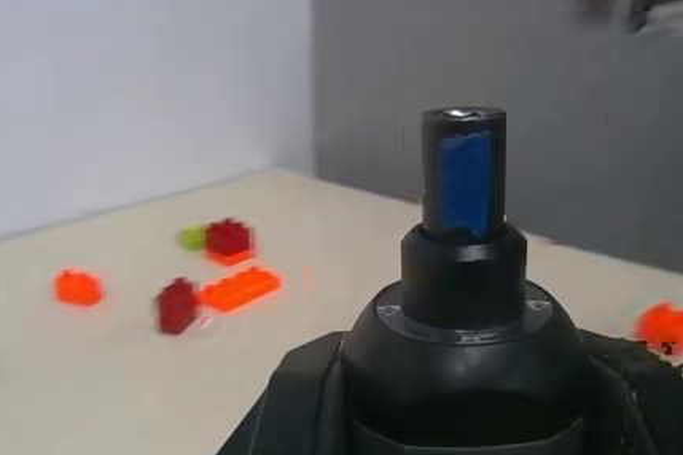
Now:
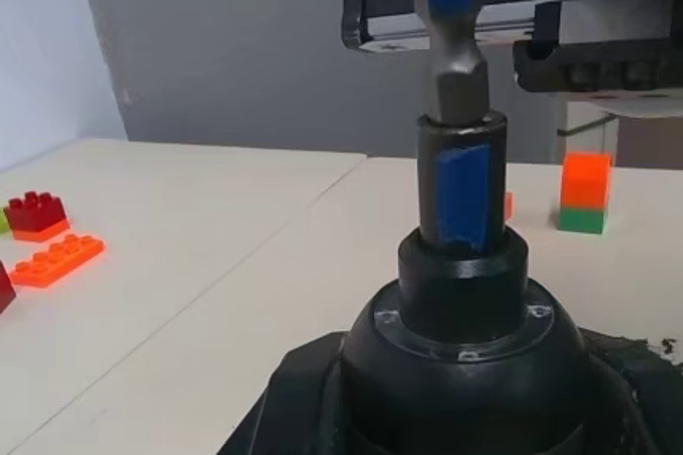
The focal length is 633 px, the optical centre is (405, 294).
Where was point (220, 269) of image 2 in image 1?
hidden
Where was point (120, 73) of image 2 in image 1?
[319, 116]
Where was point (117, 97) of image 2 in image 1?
[311, 137]
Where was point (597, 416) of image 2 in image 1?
on the gripper
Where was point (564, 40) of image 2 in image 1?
moved
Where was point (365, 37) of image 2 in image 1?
moved
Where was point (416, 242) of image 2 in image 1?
on the gripper
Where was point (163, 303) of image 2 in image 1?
hidden
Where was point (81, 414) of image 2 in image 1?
hidden
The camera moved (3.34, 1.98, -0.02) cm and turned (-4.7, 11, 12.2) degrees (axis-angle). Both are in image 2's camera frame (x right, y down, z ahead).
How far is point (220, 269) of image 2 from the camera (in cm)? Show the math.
Same point in image 1: hidden, so can't triangulate
Depth: about 44.8 cm
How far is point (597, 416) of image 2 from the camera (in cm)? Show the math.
Same point in image 1: it moves with the camera, so can't triangulate
Depth: about 8.2 cm
